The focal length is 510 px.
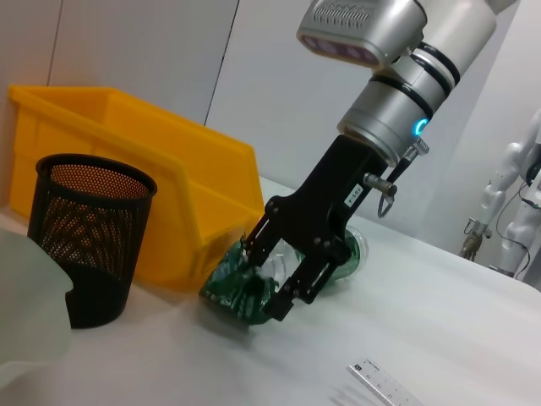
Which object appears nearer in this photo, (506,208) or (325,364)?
(325,364)

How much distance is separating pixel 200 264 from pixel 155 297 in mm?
49

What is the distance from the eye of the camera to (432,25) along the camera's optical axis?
359mm

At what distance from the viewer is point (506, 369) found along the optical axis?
51.9 centimetres

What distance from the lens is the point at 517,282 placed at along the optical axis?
0.793 metres

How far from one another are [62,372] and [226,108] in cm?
62.0

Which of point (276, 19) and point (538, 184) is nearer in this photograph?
point (276, 19)

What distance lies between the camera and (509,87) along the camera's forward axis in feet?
7.563

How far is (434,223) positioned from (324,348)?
224.7 cm

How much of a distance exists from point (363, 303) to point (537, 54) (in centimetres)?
213.3

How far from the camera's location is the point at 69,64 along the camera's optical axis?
1.699 ft

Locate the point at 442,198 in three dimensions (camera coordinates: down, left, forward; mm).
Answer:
(-32, -862, 2511)

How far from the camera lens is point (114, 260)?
37.4 cm

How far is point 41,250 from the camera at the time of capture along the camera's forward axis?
1.128 feet

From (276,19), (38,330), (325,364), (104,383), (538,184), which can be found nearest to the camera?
(38,330)

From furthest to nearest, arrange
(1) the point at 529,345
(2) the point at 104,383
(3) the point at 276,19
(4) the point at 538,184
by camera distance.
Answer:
1. (4) the point at 538,184
2. (3) the point at 276,19
3. (1) the point at 529,345
4. (2) the point at 104,383

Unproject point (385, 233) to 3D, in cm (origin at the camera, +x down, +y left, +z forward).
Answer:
(4.5, -19.2, 81.8)

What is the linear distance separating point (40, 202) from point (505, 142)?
2375 millimetres

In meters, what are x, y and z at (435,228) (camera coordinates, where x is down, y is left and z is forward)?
(0.118, -0.845, 2.559)

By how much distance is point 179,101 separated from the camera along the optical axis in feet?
2.543

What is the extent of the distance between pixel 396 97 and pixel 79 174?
24.5cm

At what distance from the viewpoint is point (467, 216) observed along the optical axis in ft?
8.135

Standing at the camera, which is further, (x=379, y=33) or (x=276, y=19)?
(x=276, y=19)
